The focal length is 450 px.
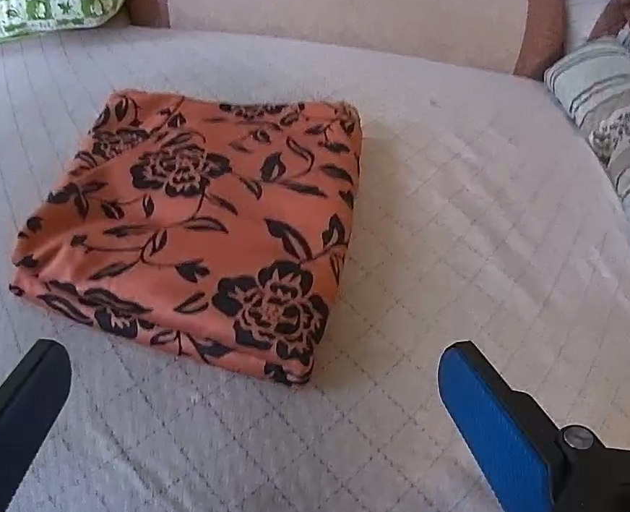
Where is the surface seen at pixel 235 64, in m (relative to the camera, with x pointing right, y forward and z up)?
(-0.103, 0.555, 0.259)

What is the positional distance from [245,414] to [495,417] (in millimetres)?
214

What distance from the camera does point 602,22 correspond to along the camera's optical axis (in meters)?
0.607

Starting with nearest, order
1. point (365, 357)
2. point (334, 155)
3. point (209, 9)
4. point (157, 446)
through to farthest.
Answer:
point (157, 446) < point (365, 357) < point (334, 155) < point (209, 9)

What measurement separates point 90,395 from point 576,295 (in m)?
0.413

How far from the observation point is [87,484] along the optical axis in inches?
8.74

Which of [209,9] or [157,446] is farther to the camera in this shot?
[209,9]

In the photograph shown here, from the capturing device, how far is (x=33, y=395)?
0.081m

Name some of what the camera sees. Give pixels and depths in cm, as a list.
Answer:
- quilted bed cover (424,279): 36.2 cm

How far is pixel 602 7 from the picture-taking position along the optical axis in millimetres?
599

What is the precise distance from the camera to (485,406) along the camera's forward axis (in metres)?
0.093

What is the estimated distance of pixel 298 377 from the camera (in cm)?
27.1

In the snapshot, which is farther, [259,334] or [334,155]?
[334,155]

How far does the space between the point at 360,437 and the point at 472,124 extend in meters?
0.413

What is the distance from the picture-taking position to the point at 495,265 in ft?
1.249

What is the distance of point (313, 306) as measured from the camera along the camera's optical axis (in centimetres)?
28.8

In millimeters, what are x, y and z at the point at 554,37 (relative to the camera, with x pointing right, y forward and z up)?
(460, 663, 380)

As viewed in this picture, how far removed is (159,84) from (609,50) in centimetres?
71.9
